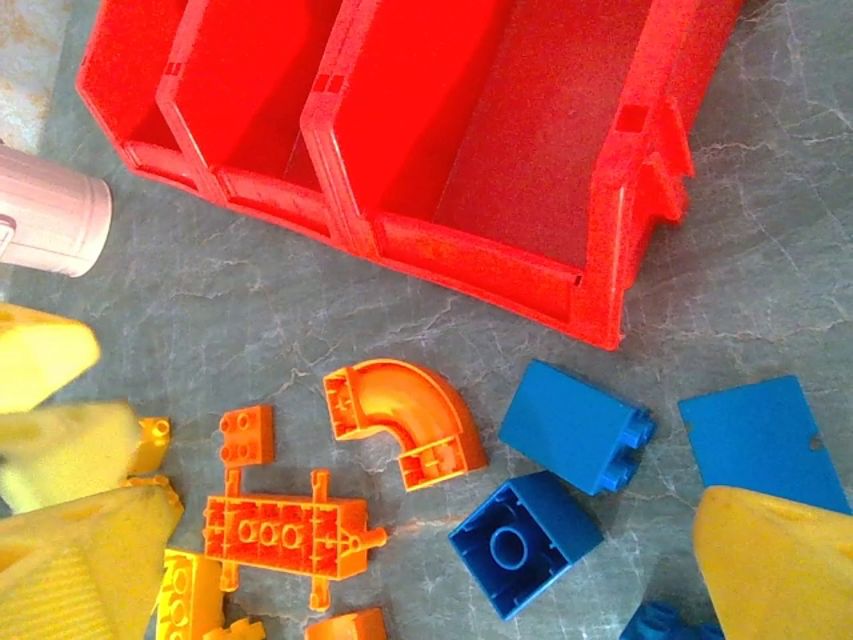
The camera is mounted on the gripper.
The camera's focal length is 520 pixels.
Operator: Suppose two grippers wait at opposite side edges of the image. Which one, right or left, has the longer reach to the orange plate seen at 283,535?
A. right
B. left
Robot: A
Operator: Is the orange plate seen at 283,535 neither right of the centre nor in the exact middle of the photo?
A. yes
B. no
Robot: A
